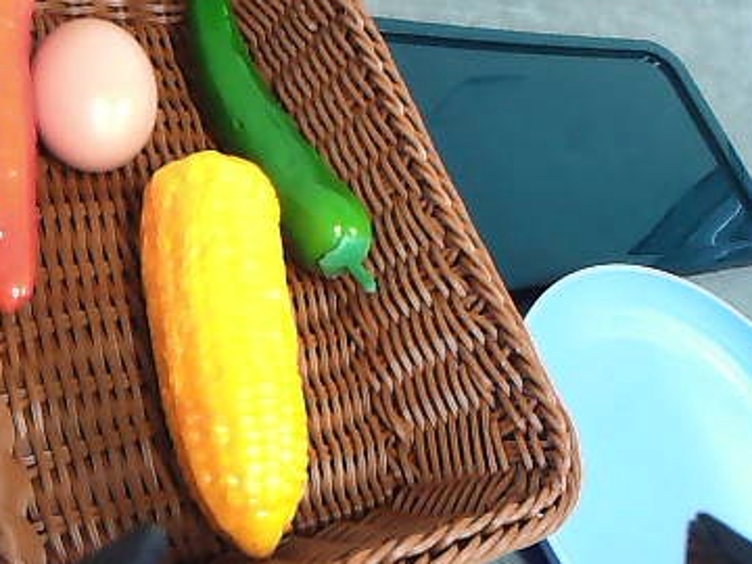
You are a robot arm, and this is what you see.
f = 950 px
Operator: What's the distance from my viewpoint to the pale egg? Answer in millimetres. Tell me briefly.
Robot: Looks like 326 mm.
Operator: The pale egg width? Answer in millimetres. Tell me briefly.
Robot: 40 mm
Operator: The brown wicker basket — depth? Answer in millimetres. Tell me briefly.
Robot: Close to 349 mm.
